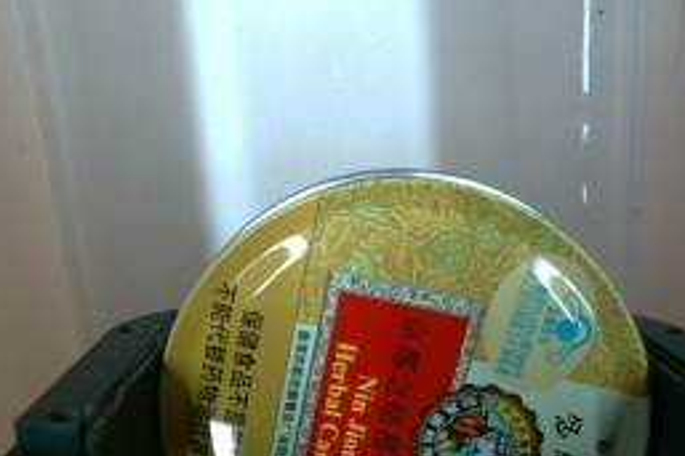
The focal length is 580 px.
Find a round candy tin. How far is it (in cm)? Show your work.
Location: (406, 404)
Edges: (163, 399), (646, 399)
Size in pixels = 646 - 163 = 483 px
True size: about 6.1 cm
Depth = focal length * true size / size in pixels = 580 * 6.1 / 483 = 7.3 cm
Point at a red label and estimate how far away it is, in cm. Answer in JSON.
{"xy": [395, 342], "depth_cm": 6.9}
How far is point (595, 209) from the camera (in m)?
0.14
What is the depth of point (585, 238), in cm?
14.5
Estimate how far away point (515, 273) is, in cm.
6.8
